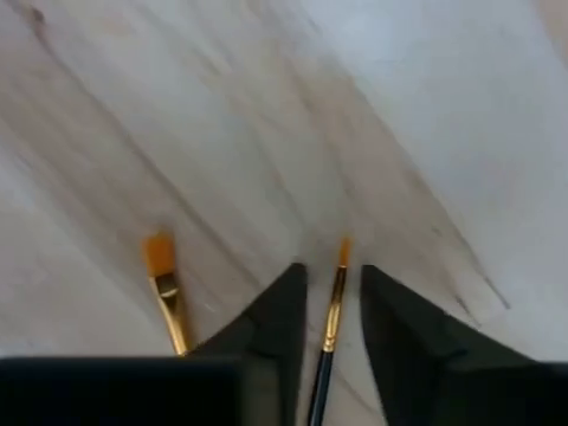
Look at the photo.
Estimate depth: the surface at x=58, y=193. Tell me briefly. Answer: 9.0 centimetres, roughly.
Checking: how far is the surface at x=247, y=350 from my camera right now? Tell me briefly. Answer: 6.1 centimetres, roughly.
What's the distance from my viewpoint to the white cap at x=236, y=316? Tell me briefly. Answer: I can't find the white cap in this picture.
